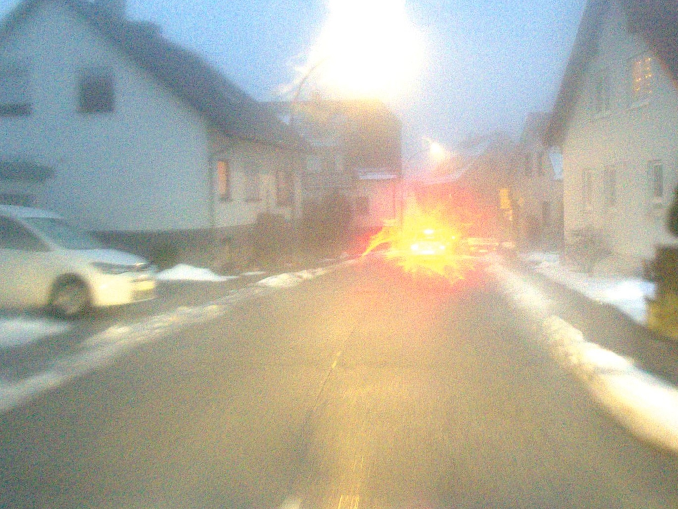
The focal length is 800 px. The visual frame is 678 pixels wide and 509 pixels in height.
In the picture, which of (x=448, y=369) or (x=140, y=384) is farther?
(x=448, y=369)

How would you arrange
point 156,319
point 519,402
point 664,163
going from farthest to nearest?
point 664,163 → point 156,319 → point 519,402

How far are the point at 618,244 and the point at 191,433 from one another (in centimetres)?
2029

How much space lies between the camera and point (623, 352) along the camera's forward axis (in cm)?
942

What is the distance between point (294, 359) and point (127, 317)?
4.82 metres

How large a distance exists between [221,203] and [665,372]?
63.0 feet

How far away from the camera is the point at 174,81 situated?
2488 cm

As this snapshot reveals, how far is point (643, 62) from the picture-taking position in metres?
21.9

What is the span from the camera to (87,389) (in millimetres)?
7891

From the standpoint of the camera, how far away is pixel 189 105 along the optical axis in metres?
24.5

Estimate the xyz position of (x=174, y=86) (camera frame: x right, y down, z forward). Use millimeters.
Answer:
(-5019, -4877, 24599)

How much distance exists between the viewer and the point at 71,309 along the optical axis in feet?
42.8

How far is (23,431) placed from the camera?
633 cm

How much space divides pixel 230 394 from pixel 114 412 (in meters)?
1.11

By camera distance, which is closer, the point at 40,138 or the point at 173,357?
the point at 173,357

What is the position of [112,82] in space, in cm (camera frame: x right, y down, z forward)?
(-710, -513, 2532)

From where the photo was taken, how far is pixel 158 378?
8.48 m

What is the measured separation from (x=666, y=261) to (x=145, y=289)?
27.0 feet

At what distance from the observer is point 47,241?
13.2 meters

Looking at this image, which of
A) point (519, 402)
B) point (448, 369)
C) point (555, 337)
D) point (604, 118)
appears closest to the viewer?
point (519, 402)

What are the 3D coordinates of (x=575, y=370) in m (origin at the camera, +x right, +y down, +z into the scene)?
(2.66, 1.24, 8.88)

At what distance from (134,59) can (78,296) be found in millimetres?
13425

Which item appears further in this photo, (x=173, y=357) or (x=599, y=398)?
(x=173, y=357)
